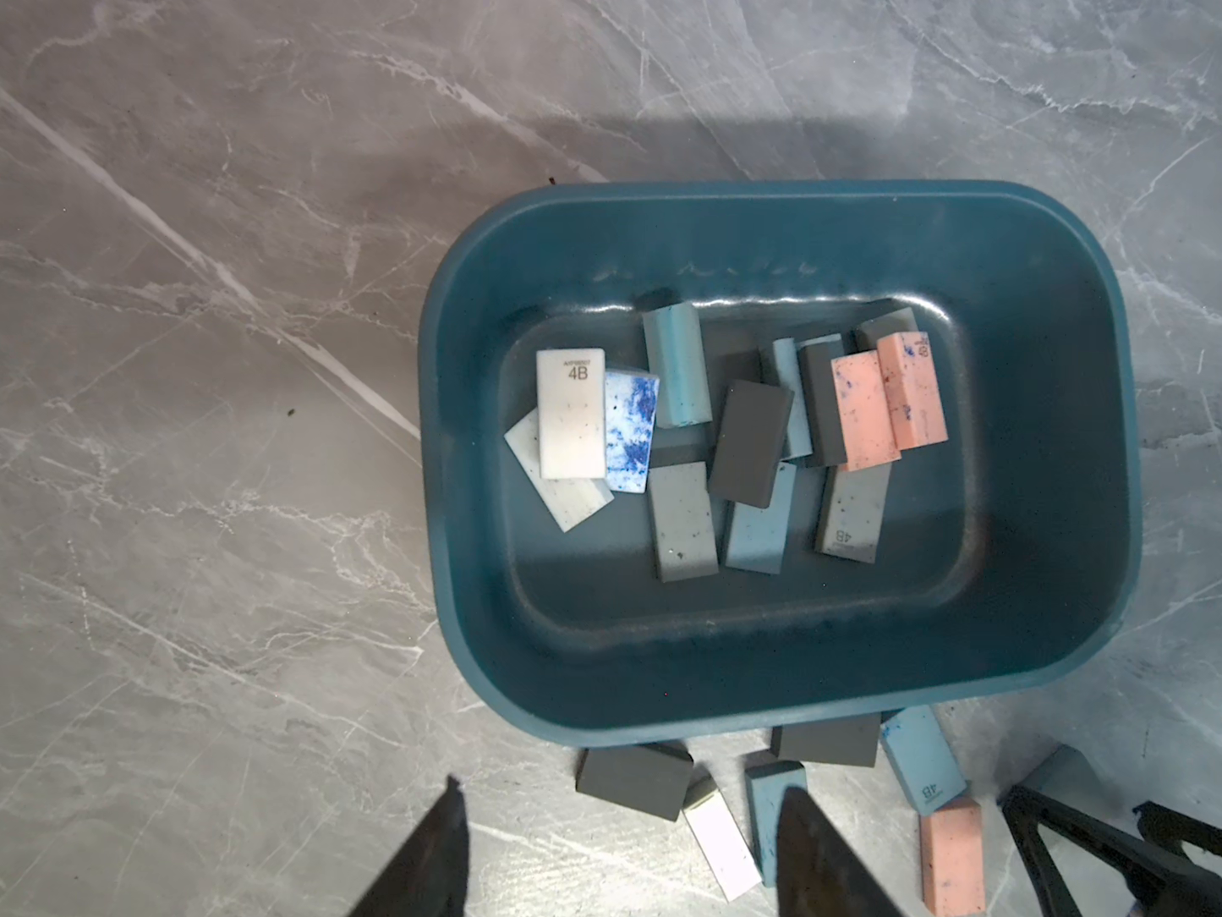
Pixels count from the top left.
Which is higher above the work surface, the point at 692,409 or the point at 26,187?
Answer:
point at 692,409
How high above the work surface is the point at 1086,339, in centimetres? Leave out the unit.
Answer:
5.7
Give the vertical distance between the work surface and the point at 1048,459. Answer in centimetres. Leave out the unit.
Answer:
3.7
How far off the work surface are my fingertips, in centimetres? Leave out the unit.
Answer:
14.8
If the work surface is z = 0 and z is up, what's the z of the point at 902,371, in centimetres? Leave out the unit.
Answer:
3.2
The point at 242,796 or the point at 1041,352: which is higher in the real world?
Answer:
point at 1041,352
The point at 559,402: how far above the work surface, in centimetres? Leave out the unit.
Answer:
3.6
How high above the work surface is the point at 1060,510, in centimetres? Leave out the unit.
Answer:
4.1
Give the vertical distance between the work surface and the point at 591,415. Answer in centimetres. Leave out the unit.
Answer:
3.7
